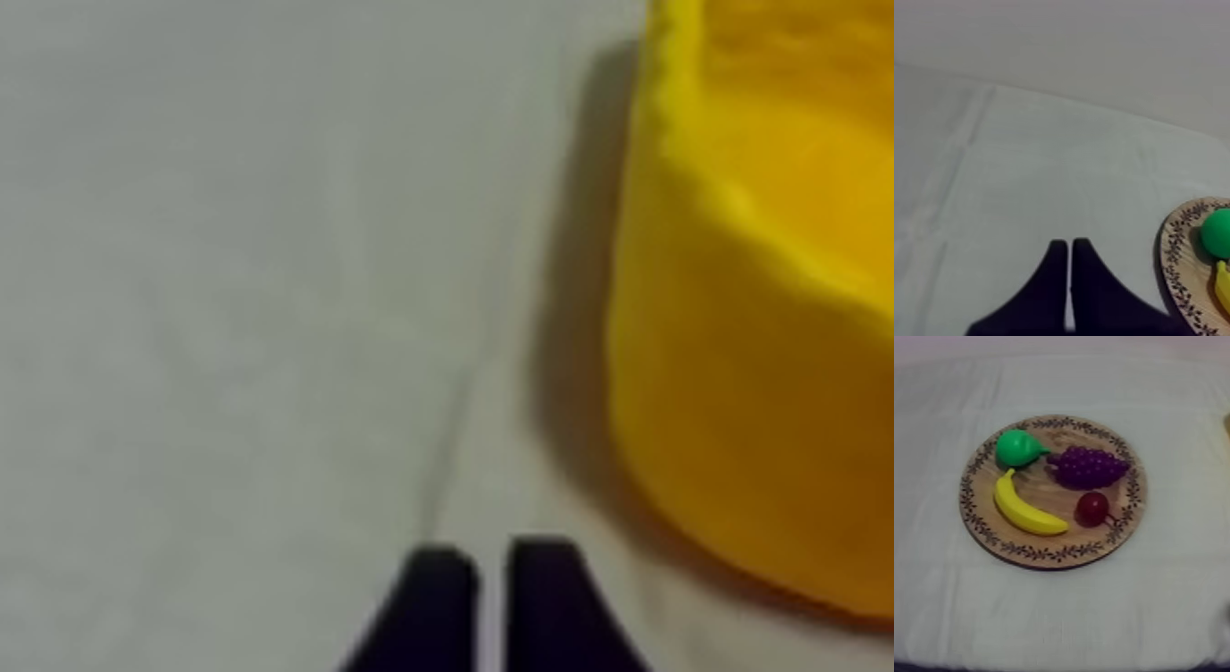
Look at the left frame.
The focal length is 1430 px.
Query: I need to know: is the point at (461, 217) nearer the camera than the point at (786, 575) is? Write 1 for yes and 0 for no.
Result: 0
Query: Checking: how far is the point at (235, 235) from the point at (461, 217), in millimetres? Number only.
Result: 63
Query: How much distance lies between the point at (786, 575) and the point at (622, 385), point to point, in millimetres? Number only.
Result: 58
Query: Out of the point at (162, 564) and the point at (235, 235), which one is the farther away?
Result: point at (235, 235)
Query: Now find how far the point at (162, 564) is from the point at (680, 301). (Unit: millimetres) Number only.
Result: 122
